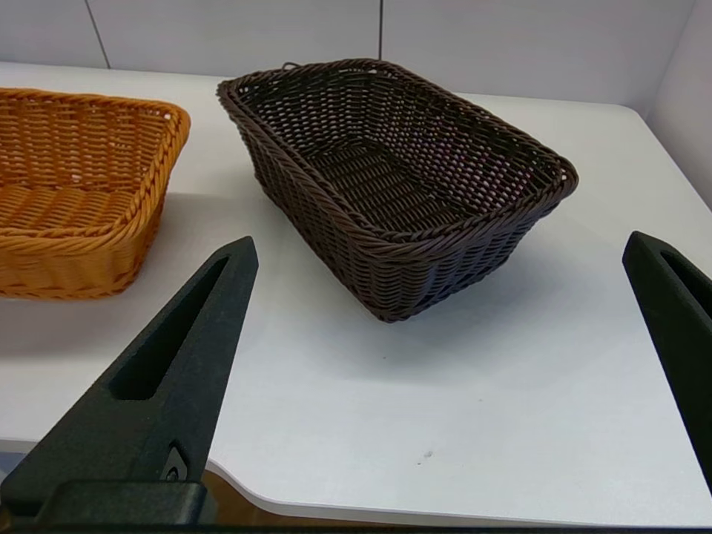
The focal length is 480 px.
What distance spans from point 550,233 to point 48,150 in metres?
0.466

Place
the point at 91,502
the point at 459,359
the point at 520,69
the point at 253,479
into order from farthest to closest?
the point at 520,69
the point at 459,359
the point at 253,479
the point at 91,502

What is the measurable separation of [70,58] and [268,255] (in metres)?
0.564

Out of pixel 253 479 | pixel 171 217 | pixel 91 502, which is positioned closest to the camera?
pixel 91 502

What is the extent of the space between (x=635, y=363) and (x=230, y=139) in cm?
48.1

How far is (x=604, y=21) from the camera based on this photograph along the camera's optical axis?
600mm

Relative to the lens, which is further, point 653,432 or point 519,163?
point 519,163

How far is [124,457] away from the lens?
0.067 m

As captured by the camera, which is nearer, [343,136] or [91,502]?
[91,502]

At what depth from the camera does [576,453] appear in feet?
0.878

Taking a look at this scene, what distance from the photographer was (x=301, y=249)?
0.416 meters

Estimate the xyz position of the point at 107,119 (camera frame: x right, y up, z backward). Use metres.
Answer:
(-0.219, 0.130, -0.442)

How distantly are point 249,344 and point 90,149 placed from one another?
259 millimetres

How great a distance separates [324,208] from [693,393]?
0.249 meters

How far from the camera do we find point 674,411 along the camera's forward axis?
0.939ft

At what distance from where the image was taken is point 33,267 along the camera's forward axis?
1.102ft

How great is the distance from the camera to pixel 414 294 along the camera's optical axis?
1.072ft

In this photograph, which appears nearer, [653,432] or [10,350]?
[653,432]

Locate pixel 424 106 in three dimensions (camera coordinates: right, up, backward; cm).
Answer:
(6.8, 15.7, -46.4)

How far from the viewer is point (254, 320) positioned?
1.163ft

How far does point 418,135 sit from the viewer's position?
0.477 meters

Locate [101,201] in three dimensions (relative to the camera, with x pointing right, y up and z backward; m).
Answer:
(-0.233, 0.061, -0.461)

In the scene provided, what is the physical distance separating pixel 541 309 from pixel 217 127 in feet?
1.454
